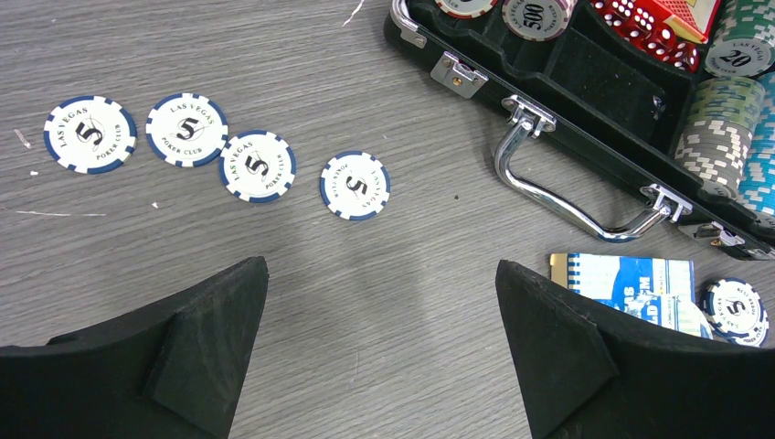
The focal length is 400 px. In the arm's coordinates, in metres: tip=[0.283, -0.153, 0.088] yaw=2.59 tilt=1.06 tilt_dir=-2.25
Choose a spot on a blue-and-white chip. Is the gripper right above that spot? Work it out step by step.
Blue-and-white chip: at (90, 130)
Going straight down, the gripper lands at: (351, 275)
Offset right in the image: about -0.133 m
Offset up in the image: about 0.070 m
Image right, in the arm's axes = (cos(yaw), sin(yaw)) = (cos(2.59), sin(2.59)) = (-0.852, 0.524)
Image up, in the arm's axes = (-sin(yaw), cos(yaw)) = (-0.524, -0.852)
Move = offset right * image right + offset up * image up = -0.133 * (-0.852, 0.524) + 0.070 * (-0.524, -0.852) = (0.077, -0.129) m
Target = tip + move = (0.283, -0.153) + (0.077, -0.129) = (0.360, -0.282) m
Distance to move = sqrt(0.077^2 + (-0.129)^2) = 0.150 m
Lined up (within 0.02 m)? 0.150 >= 0.02, so no
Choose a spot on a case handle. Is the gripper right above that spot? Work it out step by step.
Case handle: at (531, 121)
Going straight down, the gripper lands at: (351, 275)
Offset right in the image: about 0.097 m
Offset up in the image: about 0.087 m
Image right, in the arm's axes = (cos(yaw), sin(yaw)) = (cos(2.59), sin(2.59)) = (-0.852, 0.524)
Image up, in the arm's axes = (-sin(yaw), cos(yaw)) = (-0.524, -0.852)
Move = offset right * image right + offset up * image up = 0.097 * (-0.852, 0.524) + 0.087 * (-0.524, -0.852) = (-0.128, -0.023) m
Target = tip + move = (0.283, -0.153) + (-0.128, -0.023) = (0.155, -0.176) m
Distance to move = sqrt((-0.128)^2 + (-0.023)^2) = 0.130 m
Lined up (within 0.02 m)? 0.130 >= 0.02, so no
